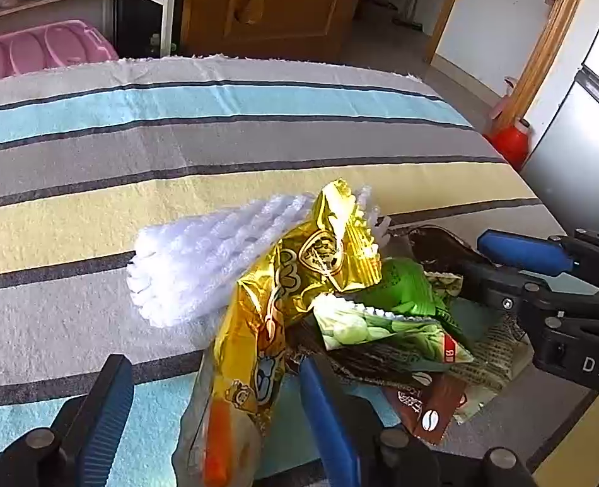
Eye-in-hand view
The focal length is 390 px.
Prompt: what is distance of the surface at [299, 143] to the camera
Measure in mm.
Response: ~247 mm

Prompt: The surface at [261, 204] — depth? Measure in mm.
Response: ~146 mm

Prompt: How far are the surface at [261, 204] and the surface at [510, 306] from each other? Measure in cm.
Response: ~11.7 cm

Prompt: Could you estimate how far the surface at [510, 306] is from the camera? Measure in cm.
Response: ~15.3 cm

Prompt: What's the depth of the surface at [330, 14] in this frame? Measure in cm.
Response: ~133.1 cm

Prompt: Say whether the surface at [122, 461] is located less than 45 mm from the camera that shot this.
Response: no

